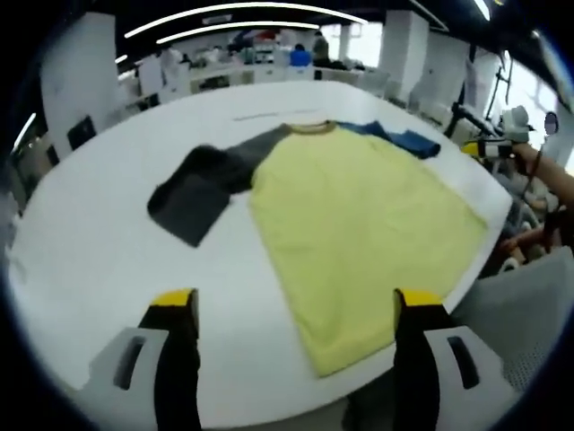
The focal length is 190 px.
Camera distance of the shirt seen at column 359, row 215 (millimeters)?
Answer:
234
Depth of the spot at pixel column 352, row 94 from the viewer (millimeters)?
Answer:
771
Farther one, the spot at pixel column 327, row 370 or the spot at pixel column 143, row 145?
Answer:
spot at pixel column 143, row 145
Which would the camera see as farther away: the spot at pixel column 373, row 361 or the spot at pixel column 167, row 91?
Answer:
spot at pixel column 167, row 91
